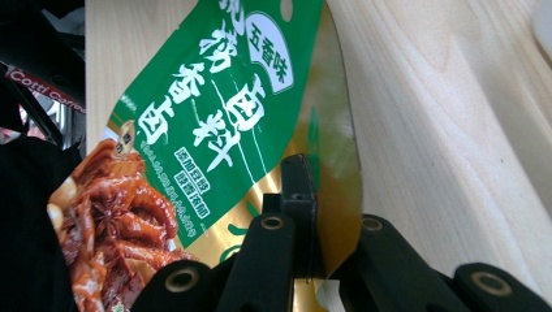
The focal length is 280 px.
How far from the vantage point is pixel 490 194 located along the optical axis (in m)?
0.12

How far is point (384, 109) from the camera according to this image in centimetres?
14.9

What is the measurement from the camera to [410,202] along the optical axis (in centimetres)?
13.4

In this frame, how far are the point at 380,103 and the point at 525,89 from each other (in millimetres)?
64

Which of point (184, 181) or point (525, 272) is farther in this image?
point (184, 181)

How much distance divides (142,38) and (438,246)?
243 millimetres

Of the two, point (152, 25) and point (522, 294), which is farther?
point (152, 25)

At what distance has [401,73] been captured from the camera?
0.15 m

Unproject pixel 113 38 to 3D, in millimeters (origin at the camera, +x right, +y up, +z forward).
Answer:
(-134, 98, 233)

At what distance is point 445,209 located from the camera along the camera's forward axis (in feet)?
0.42

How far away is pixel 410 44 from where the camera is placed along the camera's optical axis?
15.4 cm

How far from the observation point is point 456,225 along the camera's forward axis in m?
0.12

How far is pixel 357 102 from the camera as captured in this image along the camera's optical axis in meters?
0.15

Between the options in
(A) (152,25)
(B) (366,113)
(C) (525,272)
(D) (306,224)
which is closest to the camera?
(D) (306,224)

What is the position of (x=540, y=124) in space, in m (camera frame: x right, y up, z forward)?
(0.118, 0.014, 0.126)

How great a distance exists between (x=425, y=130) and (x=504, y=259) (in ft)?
0.21

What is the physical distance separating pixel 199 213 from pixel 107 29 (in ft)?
0.62
